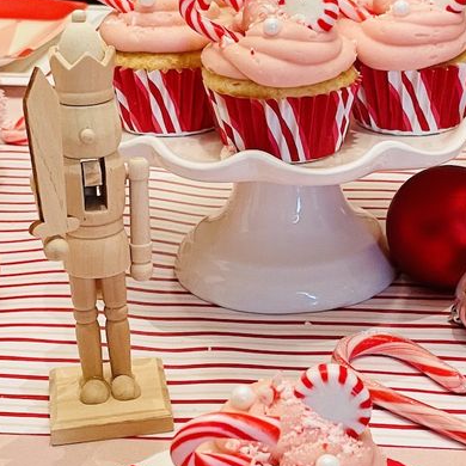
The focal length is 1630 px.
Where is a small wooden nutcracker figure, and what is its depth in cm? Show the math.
Position in the image: (91, 239)
Opposite edges: (73, 18), (114, 435)
Span in pixels = sqrt((114 - 73)**2 + (435 - 18)**2) = 419 px
Physical span ~ 14.9 cm
Depth = focal length * physical span / span in pixels = 1630 * 14.9 / 419 = 58.0 cm
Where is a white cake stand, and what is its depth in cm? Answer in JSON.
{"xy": [298, 213], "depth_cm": 71.4}
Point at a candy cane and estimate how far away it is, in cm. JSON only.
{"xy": [442, 417], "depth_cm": 60.7}
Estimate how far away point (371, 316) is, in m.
0.690
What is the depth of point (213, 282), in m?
0.698
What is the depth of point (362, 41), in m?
0.697
